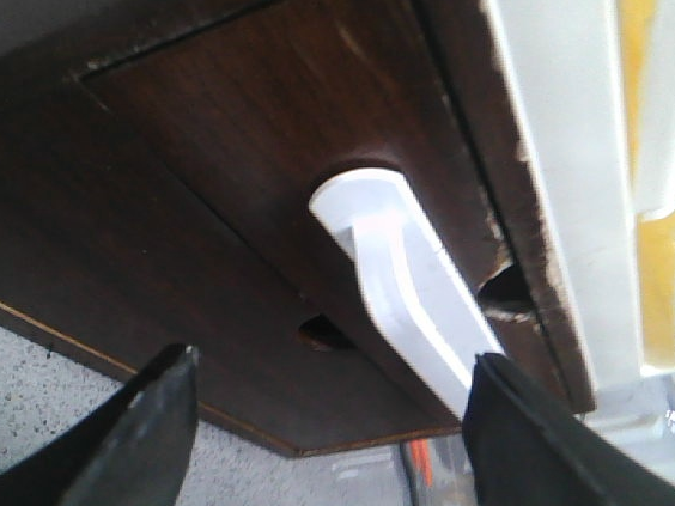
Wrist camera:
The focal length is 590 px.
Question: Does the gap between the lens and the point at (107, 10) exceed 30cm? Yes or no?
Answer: No

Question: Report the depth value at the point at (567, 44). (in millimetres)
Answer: 145mm

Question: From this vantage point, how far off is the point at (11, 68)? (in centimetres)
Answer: 13.5cm

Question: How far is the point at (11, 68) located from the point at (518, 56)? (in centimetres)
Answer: 12.1cm

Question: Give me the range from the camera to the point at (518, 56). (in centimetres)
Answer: 14.7cm

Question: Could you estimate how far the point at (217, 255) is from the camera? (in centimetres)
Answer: 20.3cm

